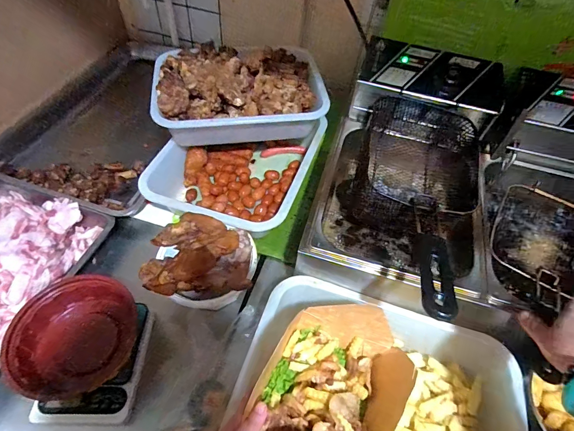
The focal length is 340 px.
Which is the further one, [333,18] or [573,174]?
[333,18]

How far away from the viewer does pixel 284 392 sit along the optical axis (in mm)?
459

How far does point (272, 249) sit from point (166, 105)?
343 mm

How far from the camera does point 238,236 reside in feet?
1.899

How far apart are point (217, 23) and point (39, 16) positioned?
0.436m

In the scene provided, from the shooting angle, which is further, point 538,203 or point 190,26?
point 190,26

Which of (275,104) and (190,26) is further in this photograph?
(190,26)

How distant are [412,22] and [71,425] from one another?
3.214 feet

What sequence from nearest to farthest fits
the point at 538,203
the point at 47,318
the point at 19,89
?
1. the point at 47,318
2. the point at 538,203
3. the point at 19,89

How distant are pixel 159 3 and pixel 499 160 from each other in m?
0.946

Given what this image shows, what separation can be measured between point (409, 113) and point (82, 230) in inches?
26.44

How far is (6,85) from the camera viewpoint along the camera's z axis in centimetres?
77.2

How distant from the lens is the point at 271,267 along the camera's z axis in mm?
683

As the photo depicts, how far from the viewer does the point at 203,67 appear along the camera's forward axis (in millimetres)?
677

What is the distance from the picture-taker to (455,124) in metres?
0.630

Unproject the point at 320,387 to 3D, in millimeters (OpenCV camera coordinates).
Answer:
(44, 228, 453)

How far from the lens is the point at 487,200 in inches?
27.84

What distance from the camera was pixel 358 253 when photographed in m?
0.617

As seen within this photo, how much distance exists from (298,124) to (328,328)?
1.456ft

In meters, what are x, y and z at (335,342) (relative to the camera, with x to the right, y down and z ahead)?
(0.071, 0.188, 0.506)

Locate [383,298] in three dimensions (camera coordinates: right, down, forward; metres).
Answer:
(0.154, 0.132, 0.547)

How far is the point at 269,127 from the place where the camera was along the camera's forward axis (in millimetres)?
738

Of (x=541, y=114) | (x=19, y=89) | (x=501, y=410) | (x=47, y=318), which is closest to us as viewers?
(x=501, y=410)
